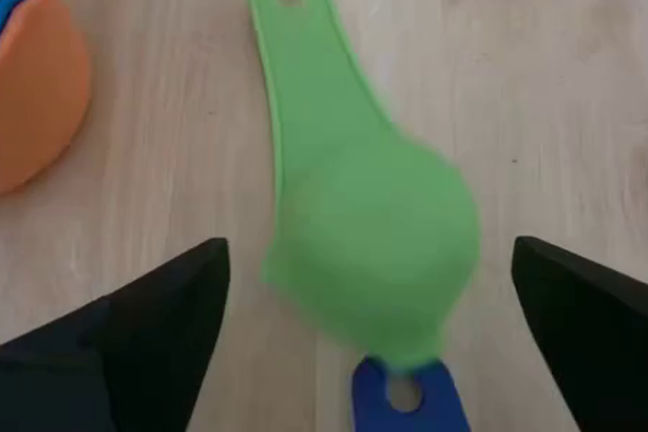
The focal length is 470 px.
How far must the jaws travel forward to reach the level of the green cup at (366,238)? 15mm
